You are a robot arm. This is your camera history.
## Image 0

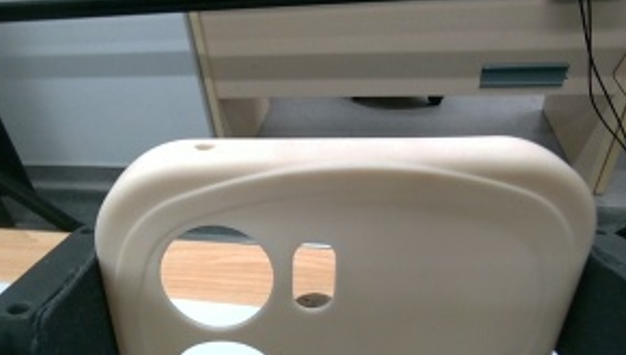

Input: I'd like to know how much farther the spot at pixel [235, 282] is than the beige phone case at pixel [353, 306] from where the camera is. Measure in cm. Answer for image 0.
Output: 34.8 centimetres.
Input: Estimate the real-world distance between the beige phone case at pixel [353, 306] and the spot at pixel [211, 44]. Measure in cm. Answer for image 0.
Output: 140.5 centimetres.
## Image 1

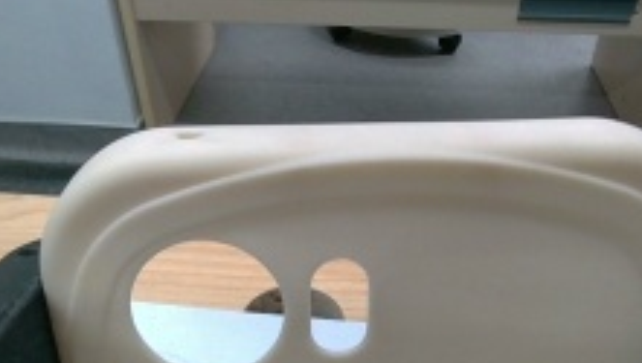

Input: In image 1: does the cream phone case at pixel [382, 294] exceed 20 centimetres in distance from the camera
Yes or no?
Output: No.
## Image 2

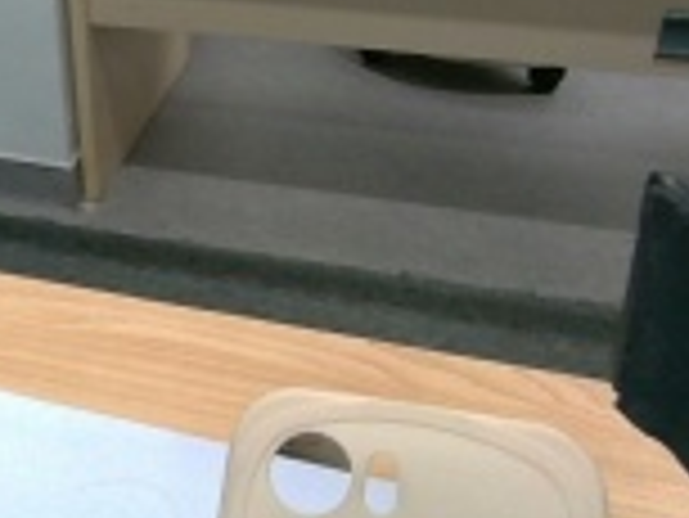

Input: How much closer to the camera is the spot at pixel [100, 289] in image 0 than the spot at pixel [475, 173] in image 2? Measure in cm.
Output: 171.5 centimetres.
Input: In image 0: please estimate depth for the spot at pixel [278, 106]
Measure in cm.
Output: 211.8 centimetres.
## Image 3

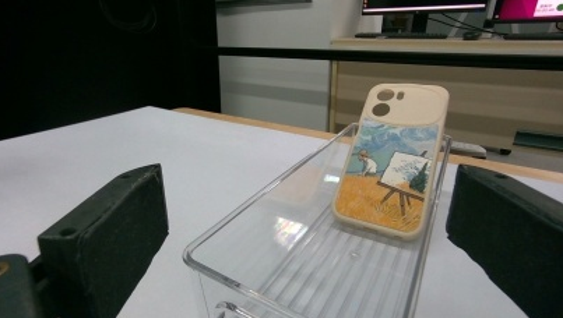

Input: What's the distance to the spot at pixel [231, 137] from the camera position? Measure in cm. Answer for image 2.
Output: 183.0 centimetres.
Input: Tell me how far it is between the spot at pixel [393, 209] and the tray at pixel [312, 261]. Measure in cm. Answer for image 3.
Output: 8.4 centimetres.
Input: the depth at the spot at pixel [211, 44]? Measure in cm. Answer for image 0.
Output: 138.4 centimetres.
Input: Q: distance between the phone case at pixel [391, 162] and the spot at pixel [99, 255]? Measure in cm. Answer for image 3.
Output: 26.5 centimetres.
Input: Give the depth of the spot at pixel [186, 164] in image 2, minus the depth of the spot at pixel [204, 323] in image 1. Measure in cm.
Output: 148.2 centimetres.
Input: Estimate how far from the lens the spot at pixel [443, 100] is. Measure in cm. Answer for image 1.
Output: 169.6 centimetres.
